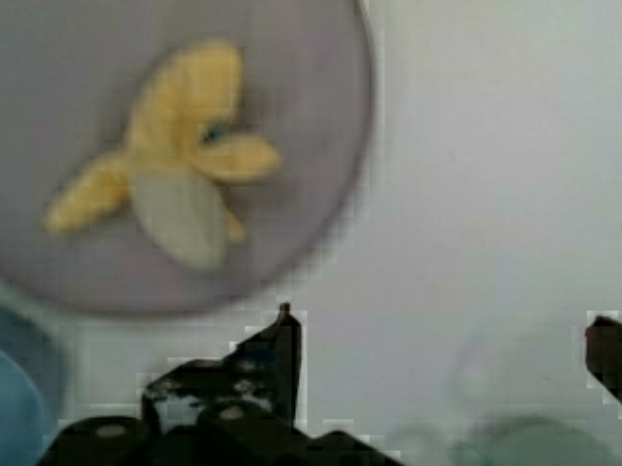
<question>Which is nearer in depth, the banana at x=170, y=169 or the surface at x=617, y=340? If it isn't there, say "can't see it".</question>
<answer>The surface at x=617, y=340.</answer>
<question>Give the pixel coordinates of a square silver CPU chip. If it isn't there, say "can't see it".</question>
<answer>can't see it</answer>
